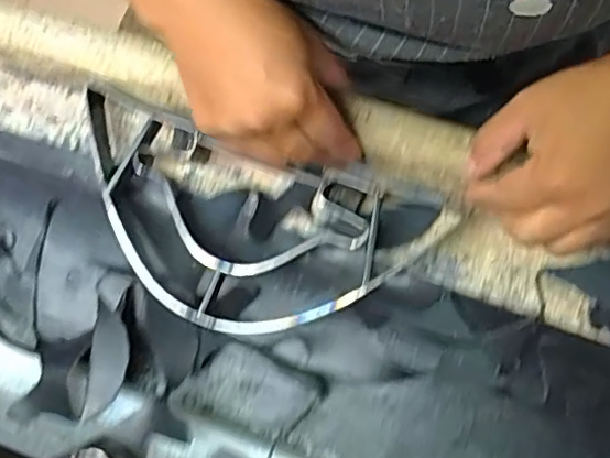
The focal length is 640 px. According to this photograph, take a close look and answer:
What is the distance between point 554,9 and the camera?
273 millimetres

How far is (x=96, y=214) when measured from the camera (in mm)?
472

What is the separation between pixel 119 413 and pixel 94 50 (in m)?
0.250

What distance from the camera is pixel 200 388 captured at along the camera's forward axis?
0.453 metres

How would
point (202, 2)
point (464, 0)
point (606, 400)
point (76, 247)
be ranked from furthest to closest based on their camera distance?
point (76, 247) > point (606, 400) > point (202, 2) > point (464, 0)

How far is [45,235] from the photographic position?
1.579 feet

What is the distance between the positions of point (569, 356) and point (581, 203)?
0.417 ft

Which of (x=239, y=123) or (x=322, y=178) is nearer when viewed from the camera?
(x=239, y=123)

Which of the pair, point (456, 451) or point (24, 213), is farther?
point (24, 213)

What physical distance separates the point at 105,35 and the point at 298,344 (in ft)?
0.828

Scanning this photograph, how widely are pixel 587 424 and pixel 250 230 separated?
0.253 m

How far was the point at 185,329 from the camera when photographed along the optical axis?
441 mm

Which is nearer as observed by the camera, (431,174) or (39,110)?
(431,174)

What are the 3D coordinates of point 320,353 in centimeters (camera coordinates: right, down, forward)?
(1.1, 8.6, 44.0)

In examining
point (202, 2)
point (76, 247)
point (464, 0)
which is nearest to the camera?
point (464, 0)

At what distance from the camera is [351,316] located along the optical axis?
17.09 inches

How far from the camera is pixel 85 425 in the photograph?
420mm

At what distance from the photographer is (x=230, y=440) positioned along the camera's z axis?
16.22 inches

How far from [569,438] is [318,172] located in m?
0.241

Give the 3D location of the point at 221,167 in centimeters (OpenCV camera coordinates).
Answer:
(-6.0, -4.4, 45.8)

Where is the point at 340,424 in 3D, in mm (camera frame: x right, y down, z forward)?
(24, 134, 436)

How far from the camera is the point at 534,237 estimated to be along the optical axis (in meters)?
0.362

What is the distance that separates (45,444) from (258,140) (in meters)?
0.247
